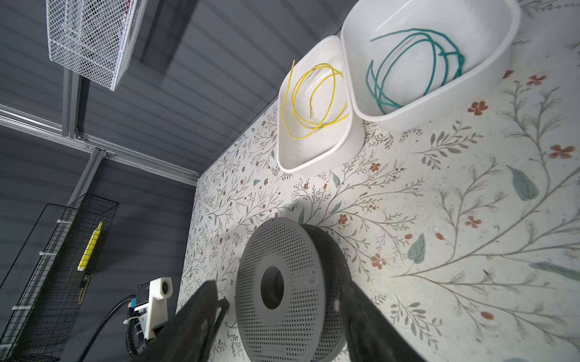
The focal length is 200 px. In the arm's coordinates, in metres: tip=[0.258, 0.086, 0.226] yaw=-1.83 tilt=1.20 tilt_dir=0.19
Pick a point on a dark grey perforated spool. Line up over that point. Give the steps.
Dark grey perforated spool: pixel (281, 332)
Going straight down, the gripper lands at: (425, 297)
Offset right in the picture ≈ -0.163 m
Offset up in the picture ≈ -0.035 m
Picture right, in the arm's axes = (cos(yaw), sin(yaw)) = (cos(-1.83), sin(-1.83)) = (-0.256, -0.967)
Picture up, in the arm's axes = (-sin(yaw), cos(yaw)) = (0.967, -0.256)
Move = offset right * picture right + offset up * picture up = -0.163 * (-0.256, -0.967) + (-0.035) * (0.967, -0.256) = (0.008, 0.167) m
Goal = tip + move = (0.258, 0.086) + (0.008, 0.167) = (0.266, 0.253) m
Length of the move = sqrt(0.008^2 + 0.167^2) = 0.167 m
Lined up before the move (within 0.02 m)? 0.167 >= 0.02, so no
